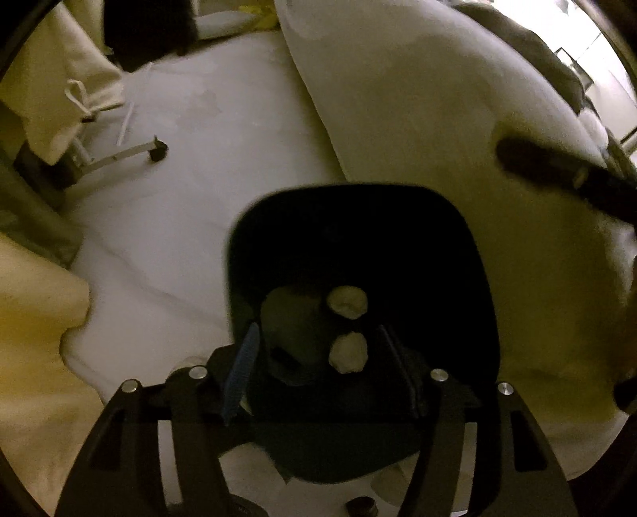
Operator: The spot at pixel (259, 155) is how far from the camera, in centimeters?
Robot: 50.4 cm
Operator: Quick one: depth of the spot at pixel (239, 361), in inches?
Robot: 3.5 in
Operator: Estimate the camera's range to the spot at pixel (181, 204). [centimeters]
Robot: 43.6 cm
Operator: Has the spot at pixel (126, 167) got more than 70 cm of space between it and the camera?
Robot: no
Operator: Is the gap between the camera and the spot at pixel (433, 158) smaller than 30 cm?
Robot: yes
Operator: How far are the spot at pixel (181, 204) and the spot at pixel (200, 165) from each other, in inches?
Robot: 4.0 in
